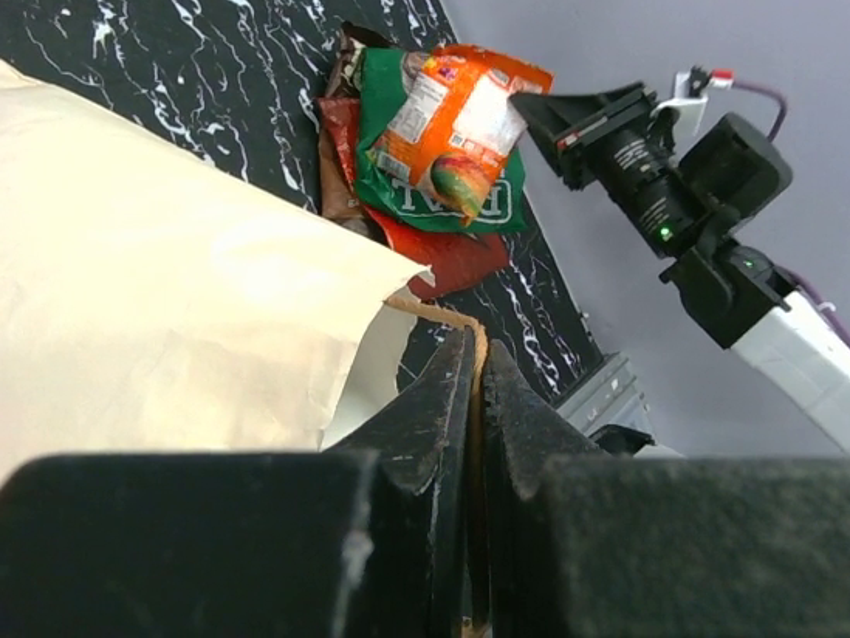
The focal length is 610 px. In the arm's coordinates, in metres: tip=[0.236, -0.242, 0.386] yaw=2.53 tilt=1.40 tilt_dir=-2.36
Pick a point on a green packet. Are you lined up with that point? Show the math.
Green packet: pixel (383, 192)
Where the gripper would land if lowered straight down: (64, 476)
Gap right in the picture ≈ 0.178 m
Gap up in the picture ≈ 0.271 m
Picture right, in the arm's axes = (cos(yaw), sin(yaw)) = (cos(2.53), sin(2.53)) = (-0.819, 0.574)
Picture up, in the arm's axes = (-sin(yaw), cos(yaw)) = (-0.574, -0.819)
Move = gap right * picture right + gap up * picture up = 0.178 * (-0.819, 0.574) + 0.271 * (-0.574, -0.819) = (-0.301, -0.120) m
New position = tip + move = (0.236, -0.242) + (-0.301, -0.120) = (-0.065, -0.362) m
Length of the move = sqrt((-0.301)^2 + (-0.120)^2) = 0.324 m
Lined up (within 0.02 m)? 0.324 >= 0.02, so no
